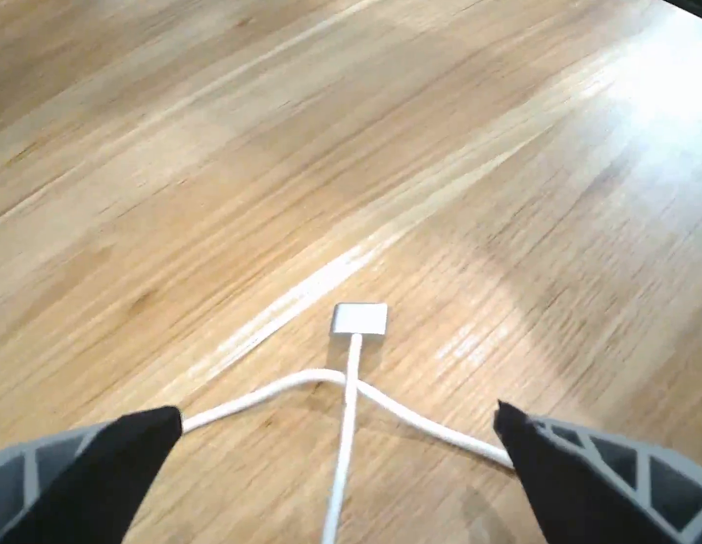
<question>Which is at less depth: pixel (116, 232) or pixel (446, 395)?</question>
<answer>pixel (446, 395)</answer>
<question>From where this photo was taken, how far away is pixel (589, 382)? Round it.</question>
<answer>14 cm</answer>
<question>depth of pixel (152, 12)
Round it.</question>
<answer>36 cm</answer>
<question>Given pixel (641, 468) and pixel (210, 72), return the one closer to the camera.</question>
<answer>pixel (641, 468)</answer>
<question>Pixel (287, 35) is how far from the camera? Round it.</question>
<answer>30 cm</answer>
